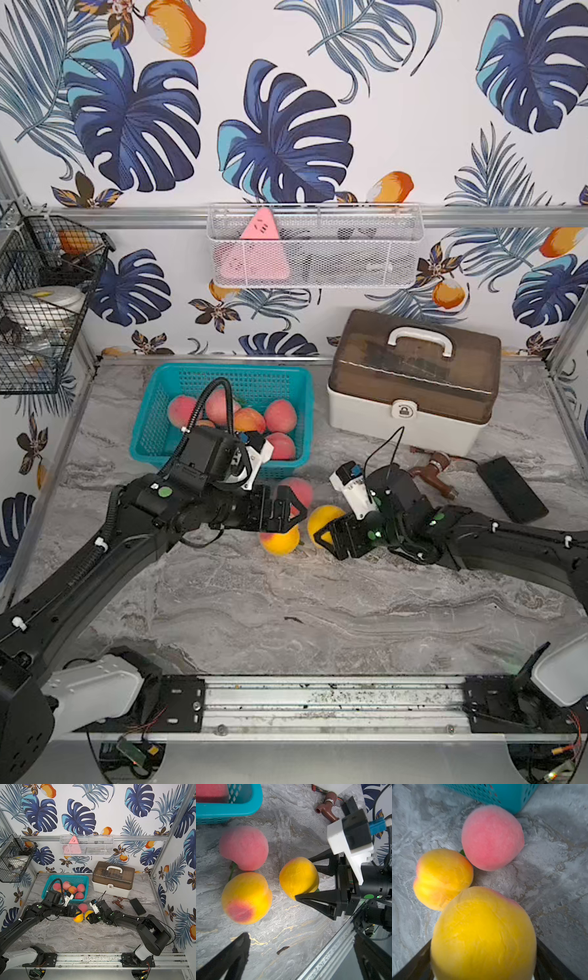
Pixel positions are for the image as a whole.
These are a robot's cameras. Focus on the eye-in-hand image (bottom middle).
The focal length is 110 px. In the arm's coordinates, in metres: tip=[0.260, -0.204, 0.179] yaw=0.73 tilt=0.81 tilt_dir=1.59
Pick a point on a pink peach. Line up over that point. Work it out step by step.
Pink peach: pixel (243, 848)
Spot straight below the gripper: (265, 914)
Error right in the picture ≈ -0.040 m
Error up in the picture ≈ 0.099 m
Picture right, in the arm's axes = (cos(yaw), sin(yaw)) = (cos(0.73), sin(0.73)) = (0.745, 0.667)
Picture up, in the arm's axes = (-sin(yaw), cos(yaw)) = (-0.667, 0.745)
Move = error right · picture right + error up · picture up = -0.040 · (0.745, 0.667) + 0.099 · (-0.667, 0.745) = (-0.096, 0.047) m
Goal = tip + move = (0.260, -0.204) + (-0.096, 0.047) = (0.164, -0.157) m
Length of the move = √((-0.096)² + 0.047²) = 0.107 m
Lined up before moving (within 0.02 m)? 0.107 ≥ 0.02, so no
